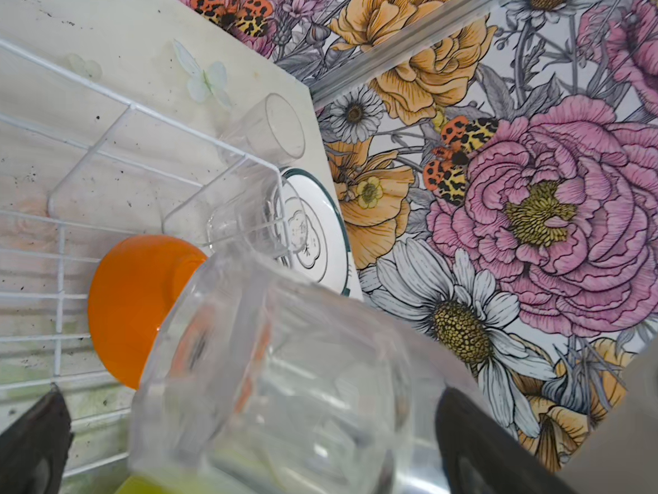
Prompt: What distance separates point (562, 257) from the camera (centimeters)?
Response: 68.0

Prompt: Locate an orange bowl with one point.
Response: (133, 307)

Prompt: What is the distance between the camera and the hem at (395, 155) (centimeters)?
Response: not in this picture

